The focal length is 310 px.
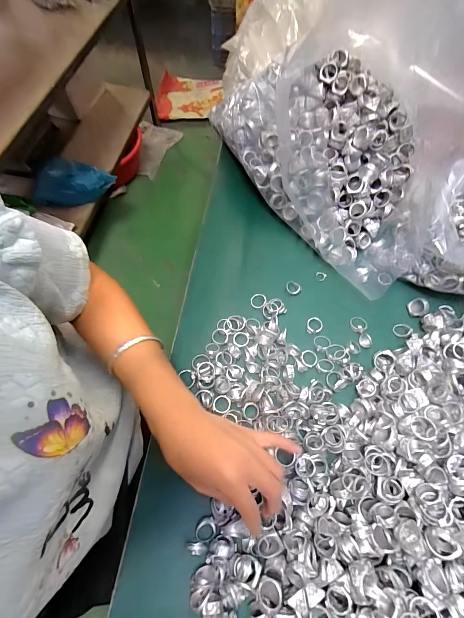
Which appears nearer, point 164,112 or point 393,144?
point 393,144

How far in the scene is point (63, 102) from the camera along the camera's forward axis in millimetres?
1297

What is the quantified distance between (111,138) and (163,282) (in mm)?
714

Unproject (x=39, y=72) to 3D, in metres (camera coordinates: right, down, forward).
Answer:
(-0.658, -0.811, 1.046)

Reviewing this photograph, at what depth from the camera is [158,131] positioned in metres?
1.563

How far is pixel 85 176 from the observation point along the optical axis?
1.109m

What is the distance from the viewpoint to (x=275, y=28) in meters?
0.625

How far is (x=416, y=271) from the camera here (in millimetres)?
439

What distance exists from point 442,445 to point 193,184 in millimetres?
1434

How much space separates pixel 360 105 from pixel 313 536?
55.9cm

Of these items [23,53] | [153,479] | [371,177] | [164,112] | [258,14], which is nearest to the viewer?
[153,479]

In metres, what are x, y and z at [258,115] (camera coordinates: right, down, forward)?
(0.039, -0.290, 0.458)

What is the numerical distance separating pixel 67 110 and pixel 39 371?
1552 millimetres

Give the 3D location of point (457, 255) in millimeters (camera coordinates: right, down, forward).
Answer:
(284, -68, 386)

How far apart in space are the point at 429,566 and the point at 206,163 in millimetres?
1608

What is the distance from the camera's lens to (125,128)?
53.75 inches

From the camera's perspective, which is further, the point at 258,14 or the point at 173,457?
the point at 258,14

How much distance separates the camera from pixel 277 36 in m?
0.636

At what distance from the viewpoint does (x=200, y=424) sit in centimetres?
27.8

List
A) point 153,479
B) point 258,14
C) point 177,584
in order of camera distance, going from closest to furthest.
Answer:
point 177,584 → point 153,479 → point 258,14

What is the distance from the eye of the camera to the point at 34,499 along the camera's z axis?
189mm

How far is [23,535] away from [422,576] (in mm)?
321

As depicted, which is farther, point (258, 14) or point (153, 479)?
point (258, 14)
